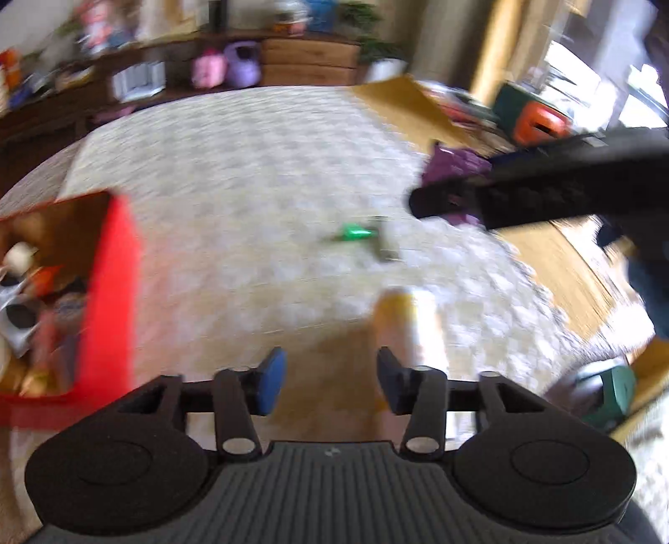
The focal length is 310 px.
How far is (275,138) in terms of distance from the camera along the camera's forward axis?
1.353ft

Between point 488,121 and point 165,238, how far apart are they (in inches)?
29.10

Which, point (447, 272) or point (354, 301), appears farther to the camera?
point (447, 272)

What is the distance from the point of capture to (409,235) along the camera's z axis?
320mm

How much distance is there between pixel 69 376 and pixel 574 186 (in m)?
0.29

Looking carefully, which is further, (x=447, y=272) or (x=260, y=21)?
(x=260, y=21)

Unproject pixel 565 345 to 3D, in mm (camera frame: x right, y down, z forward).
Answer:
(248, 70, 257)

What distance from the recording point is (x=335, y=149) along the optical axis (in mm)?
416

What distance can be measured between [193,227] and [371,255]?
0.17 meters

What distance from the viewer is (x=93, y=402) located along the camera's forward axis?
4.96 inches

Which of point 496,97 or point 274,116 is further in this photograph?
point 496,97

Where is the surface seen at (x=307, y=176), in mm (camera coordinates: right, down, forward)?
(-28, -123, 361)

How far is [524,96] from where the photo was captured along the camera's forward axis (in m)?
0.52

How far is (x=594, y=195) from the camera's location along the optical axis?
0.244 ft

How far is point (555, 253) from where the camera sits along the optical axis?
36.0 cm

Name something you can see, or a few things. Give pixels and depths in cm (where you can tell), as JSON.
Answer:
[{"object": "red box", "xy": [111, 293], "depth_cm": 17.2}, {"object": "green container", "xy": [607, 397]}, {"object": "cream quilted cloth", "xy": [251, 168], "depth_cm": 35.6}]

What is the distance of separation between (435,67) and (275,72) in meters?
0.92

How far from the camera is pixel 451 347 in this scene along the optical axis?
23.9 centimetres
